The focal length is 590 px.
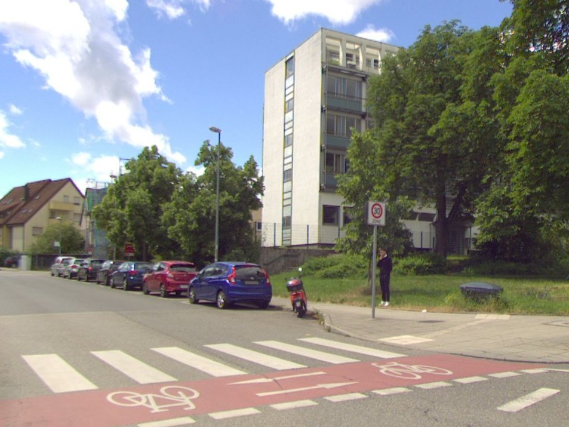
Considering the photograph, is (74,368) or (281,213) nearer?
(74,368)

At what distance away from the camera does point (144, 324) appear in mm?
14100

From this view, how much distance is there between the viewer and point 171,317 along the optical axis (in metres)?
15.8

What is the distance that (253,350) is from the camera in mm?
10238

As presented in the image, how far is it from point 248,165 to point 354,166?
19.9 meters

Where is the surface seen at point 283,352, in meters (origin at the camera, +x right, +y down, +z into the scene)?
(-0.02, 2.29, 10.04)

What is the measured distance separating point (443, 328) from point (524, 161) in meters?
14.7

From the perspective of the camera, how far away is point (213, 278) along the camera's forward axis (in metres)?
20.2

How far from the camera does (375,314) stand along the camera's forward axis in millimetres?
15309

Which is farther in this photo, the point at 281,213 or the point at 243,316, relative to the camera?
the point at 281,213

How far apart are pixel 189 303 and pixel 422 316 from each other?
8.90 metres

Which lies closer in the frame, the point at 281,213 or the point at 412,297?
the point at 412,297

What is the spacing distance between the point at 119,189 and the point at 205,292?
29728mm

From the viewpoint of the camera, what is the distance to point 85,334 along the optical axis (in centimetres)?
1215

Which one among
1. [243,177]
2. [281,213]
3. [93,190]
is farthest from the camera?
[93,190]

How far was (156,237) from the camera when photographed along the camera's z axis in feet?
150

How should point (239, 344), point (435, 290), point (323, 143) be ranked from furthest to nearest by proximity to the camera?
1. point (323, 143)
2. point (435, 290)
3. point (239, 344)

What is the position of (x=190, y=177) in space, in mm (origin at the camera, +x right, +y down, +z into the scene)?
(-6444, -2398, 42763)

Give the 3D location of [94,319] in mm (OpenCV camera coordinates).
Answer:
(-4683, 2554, 15270)

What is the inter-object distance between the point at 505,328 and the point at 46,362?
909 centimetres

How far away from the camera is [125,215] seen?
44327 mm

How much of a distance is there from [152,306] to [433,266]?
61.6 feet

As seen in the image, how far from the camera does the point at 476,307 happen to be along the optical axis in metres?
16.1
